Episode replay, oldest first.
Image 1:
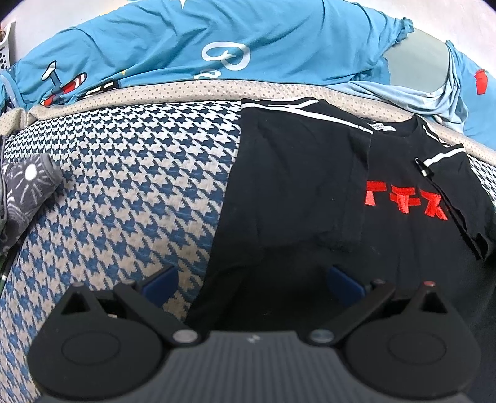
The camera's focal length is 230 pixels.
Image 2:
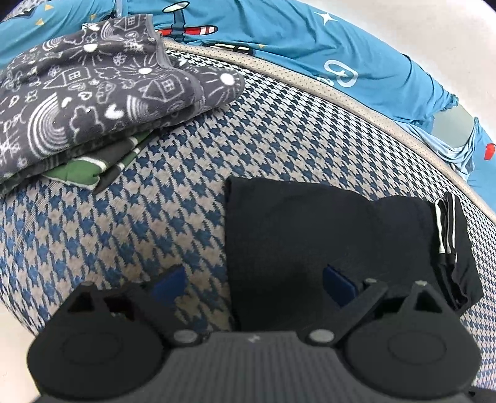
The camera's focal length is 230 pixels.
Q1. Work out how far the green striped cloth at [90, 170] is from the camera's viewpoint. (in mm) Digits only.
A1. 160

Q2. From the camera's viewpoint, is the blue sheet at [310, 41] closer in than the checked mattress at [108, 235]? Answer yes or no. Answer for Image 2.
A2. No

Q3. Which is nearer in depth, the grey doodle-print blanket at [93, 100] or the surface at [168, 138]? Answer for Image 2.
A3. grey doodle-print blanket at [93, 100]

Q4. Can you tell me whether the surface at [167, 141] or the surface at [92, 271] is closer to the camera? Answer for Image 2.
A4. surface at [92, 271]

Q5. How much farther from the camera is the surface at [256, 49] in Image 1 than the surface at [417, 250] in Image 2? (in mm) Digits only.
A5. 45

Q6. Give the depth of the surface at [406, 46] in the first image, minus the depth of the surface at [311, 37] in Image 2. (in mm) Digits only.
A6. -131

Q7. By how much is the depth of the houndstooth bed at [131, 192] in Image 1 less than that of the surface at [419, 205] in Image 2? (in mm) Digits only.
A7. 54

